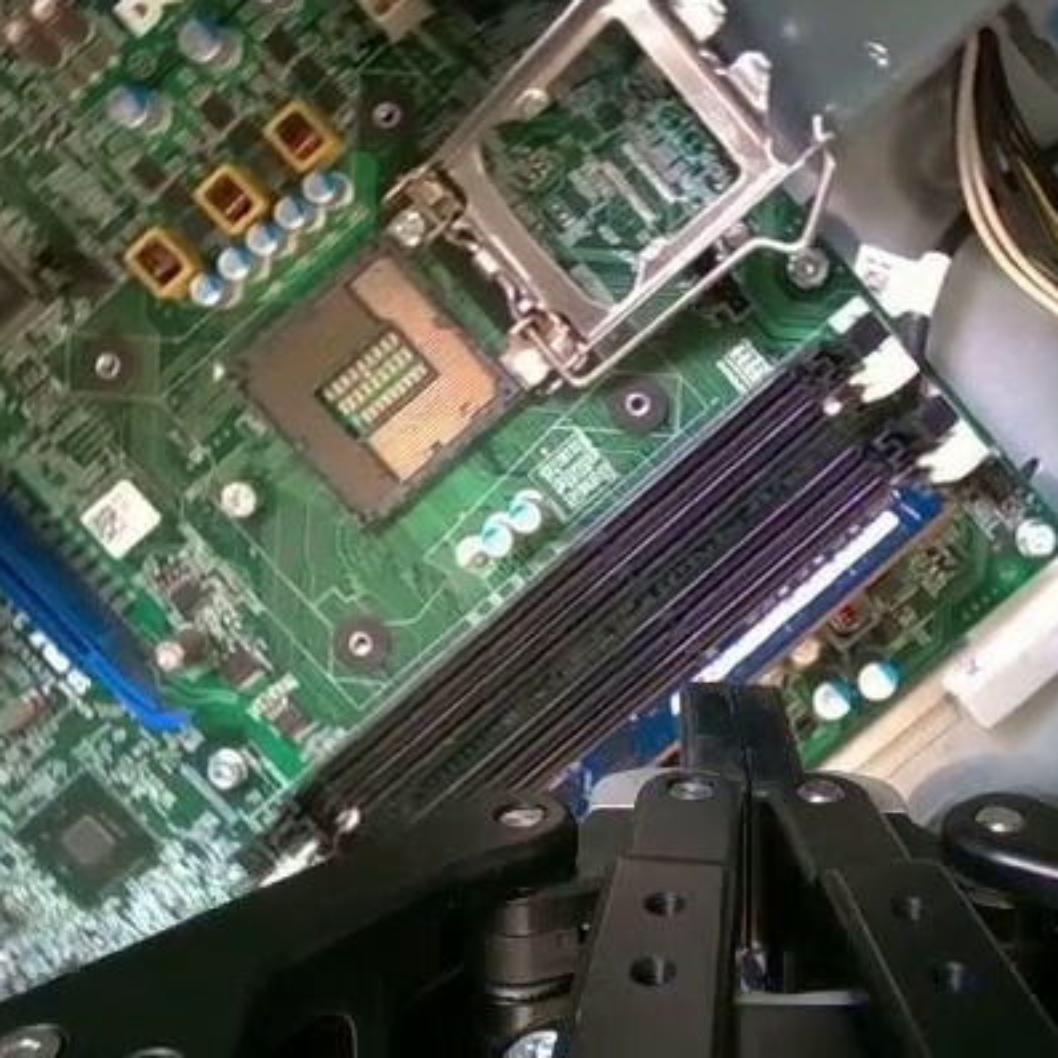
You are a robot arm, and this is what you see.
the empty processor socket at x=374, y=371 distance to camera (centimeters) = 21
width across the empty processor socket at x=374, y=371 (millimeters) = 42
